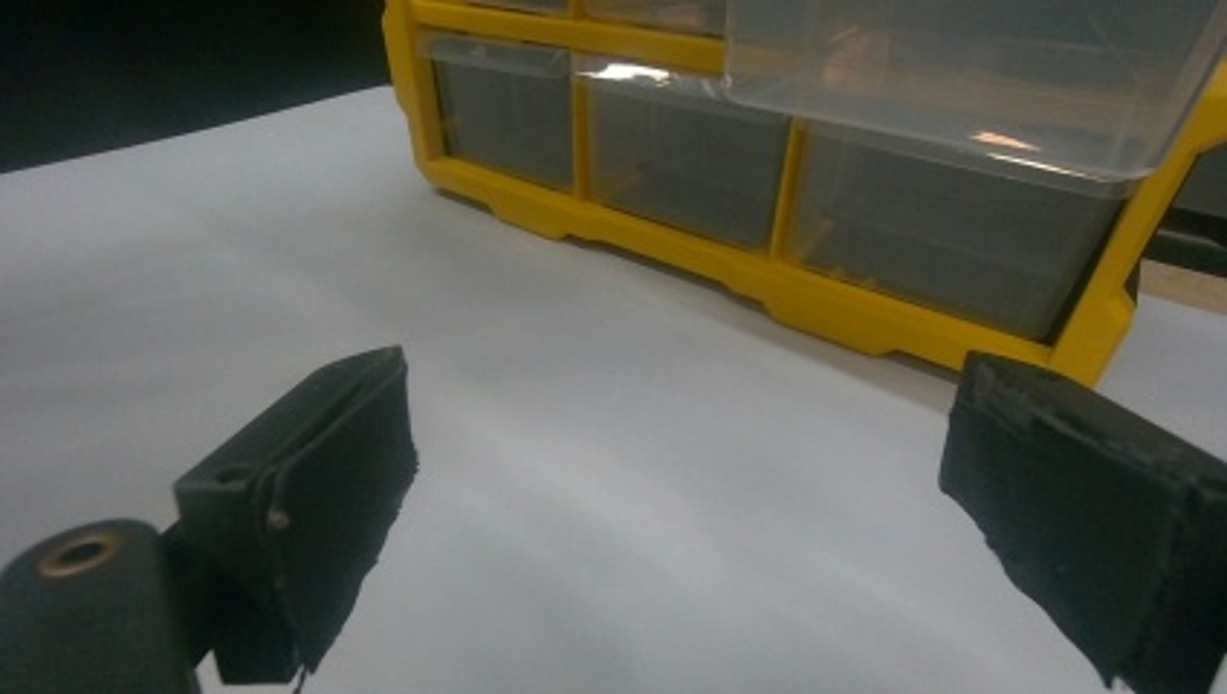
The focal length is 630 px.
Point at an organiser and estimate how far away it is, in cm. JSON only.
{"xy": [927, 250], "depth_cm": 26.0}
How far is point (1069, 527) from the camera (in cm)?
6.4
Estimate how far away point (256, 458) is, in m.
0.066
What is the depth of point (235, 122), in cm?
56.9
